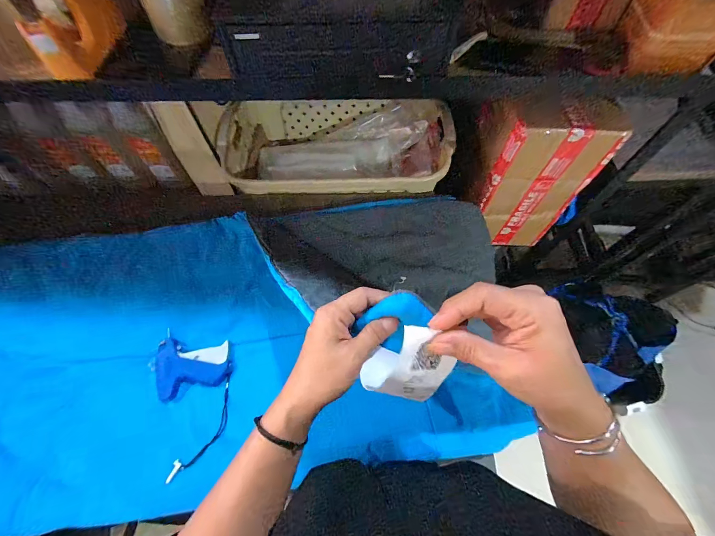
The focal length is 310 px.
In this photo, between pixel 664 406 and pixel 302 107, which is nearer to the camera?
pixel 302 107

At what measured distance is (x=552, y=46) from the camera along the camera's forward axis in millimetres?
561

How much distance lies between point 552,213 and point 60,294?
1.062 meters

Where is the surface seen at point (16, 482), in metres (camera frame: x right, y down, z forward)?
(-0.486, 0.306, 0.447)

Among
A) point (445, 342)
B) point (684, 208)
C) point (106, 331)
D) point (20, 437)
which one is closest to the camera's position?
point (445, 342)

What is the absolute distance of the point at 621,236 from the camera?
1.343 meters

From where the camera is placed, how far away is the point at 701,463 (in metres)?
1.464

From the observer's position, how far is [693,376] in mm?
1415

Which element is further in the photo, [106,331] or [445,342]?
[106,331]

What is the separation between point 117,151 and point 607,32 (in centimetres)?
115.5

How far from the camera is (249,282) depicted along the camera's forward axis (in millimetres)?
610

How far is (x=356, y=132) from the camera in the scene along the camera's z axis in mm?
905

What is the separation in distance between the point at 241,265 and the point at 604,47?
2.437ft

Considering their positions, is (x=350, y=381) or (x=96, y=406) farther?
(x=96, y=406)

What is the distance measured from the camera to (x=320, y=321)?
0.271 metres

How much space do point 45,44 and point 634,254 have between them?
190.3cm

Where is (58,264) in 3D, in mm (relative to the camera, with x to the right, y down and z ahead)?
(-568, -7, 595)

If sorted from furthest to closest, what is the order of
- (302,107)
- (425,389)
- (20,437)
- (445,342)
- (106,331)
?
(302,107), (106,331), (20,437), (425,389), (445,342)

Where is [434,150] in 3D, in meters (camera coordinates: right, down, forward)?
(0.196, -0.297, 0.794)

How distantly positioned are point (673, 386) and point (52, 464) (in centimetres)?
222.3

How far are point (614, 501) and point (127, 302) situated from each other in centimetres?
76.3

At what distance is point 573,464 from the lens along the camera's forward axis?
27.5 centimetres

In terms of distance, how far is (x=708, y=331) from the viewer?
1.359 m
